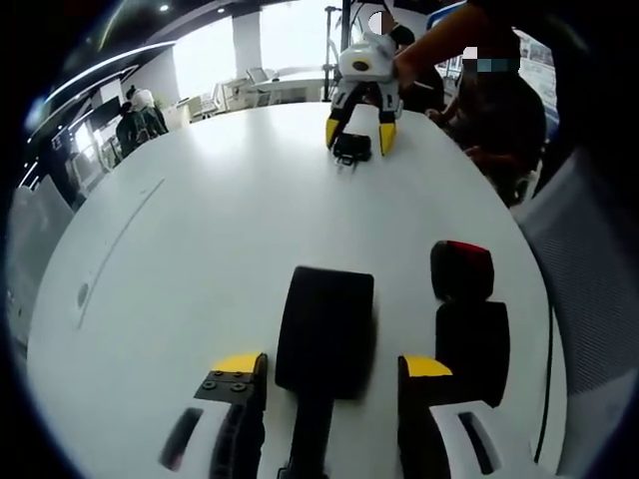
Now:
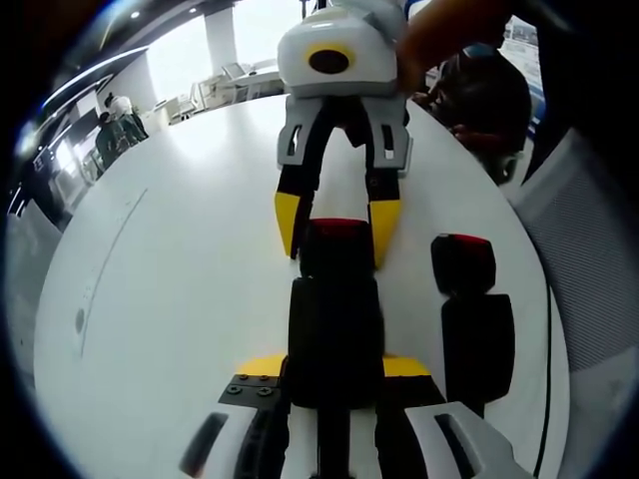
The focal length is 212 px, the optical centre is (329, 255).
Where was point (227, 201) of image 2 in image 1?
[241, 197]
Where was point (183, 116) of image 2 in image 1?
[204, 115]
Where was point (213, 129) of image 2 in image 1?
[233, 130]
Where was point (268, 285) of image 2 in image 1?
[271, 276]
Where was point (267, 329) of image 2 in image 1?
[265, 316]
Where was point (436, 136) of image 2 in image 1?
[447, 151]
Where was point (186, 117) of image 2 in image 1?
[207, 116]
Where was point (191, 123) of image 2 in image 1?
[212, 122]
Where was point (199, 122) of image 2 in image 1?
[220, 121]
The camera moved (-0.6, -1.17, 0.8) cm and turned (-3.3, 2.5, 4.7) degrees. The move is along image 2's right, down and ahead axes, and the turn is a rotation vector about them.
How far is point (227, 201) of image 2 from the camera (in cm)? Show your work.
Same point in image 1: (241, 197)
Lens distortion: too large to triangulate
Estimated depth ~ 21.0 cm
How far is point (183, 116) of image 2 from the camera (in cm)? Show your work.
Same point in image 1: (204, 115)
Lens distortion: too large to triangulate
Estimated depth ~ 251.1 cm
